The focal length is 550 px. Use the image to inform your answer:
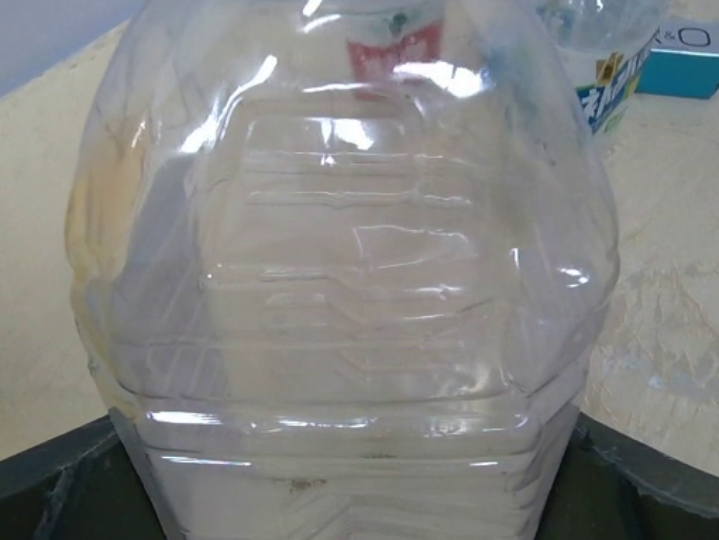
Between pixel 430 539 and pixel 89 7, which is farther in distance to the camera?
pixel 89 7

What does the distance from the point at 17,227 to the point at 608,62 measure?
411 millimetres

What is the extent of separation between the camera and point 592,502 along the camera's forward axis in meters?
0.086

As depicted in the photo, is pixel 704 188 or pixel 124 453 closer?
pixel 124 453

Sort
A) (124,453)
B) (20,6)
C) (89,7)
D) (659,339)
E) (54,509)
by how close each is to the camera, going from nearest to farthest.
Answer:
(54,509), (124,453), (659,339), (20,6), (89,7)

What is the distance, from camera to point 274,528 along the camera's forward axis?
10.1 centimetres

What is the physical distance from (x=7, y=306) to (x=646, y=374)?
409mm

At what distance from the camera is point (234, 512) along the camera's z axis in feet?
0.332

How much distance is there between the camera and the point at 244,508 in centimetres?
10.0

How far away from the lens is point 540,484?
9.8 centimetres

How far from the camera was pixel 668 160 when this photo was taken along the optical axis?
406mm

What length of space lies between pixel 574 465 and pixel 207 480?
66 mm

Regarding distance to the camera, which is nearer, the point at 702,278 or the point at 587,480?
the point at 587,480

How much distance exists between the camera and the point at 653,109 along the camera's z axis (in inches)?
17.33

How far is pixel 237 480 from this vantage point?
98 millimetres

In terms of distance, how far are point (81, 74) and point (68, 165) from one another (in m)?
0.127

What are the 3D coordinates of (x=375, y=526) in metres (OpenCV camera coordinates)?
(0.003, 0.048, 0.100)

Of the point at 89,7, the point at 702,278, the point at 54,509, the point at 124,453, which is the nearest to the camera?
the point at 54,509

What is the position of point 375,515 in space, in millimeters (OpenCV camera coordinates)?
(3, 45, 99)

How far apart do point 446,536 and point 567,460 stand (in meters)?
0.027

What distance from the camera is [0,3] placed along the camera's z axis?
494 mm

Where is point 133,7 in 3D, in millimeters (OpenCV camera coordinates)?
(-232, -269, 586)
